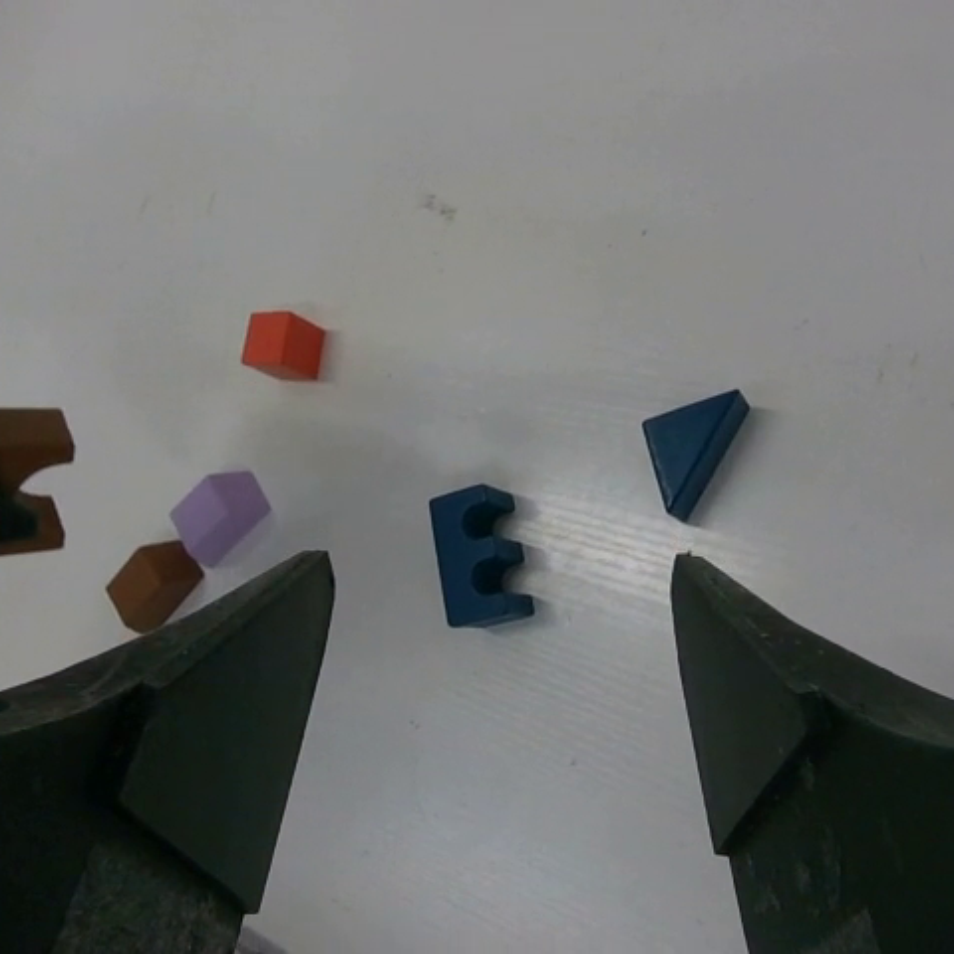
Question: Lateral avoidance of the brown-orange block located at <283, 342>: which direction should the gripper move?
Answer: right

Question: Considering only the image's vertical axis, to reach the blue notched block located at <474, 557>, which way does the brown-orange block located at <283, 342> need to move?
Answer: down

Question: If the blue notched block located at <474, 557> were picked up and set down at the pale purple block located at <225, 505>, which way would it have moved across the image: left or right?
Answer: left

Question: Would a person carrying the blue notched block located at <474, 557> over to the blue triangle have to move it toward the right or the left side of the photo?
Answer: right

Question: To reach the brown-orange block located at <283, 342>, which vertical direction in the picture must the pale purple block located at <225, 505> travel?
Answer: up

